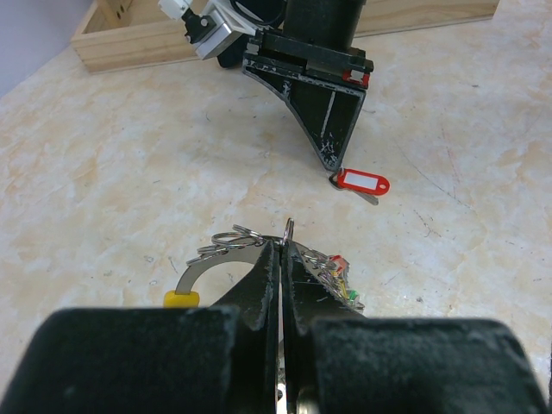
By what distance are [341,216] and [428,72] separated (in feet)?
0.747

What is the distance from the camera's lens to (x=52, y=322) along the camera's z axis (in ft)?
0.114

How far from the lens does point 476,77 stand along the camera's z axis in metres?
0.380

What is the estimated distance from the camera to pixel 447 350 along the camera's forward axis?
0.032 m

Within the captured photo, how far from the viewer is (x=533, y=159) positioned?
12.08 inches

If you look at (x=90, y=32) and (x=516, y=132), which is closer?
(x=516, y=132)

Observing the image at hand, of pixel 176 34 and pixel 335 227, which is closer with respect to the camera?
pixel 335 227

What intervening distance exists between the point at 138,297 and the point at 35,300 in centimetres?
9.8

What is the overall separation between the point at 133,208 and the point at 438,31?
0.436m

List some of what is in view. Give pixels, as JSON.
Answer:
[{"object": "grey keyring", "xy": [226, 252]}]

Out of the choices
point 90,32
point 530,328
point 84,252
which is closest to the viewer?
point 530,328

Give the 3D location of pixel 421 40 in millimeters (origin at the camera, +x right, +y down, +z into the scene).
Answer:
(183, -217, 433)

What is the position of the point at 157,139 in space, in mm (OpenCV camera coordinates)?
(-144, -80, 394)

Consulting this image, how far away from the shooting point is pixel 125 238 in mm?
321

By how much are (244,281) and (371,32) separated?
455mm

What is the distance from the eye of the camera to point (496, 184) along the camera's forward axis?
298 millimetres

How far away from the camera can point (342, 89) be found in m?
0.258

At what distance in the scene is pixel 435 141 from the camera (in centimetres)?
33.6
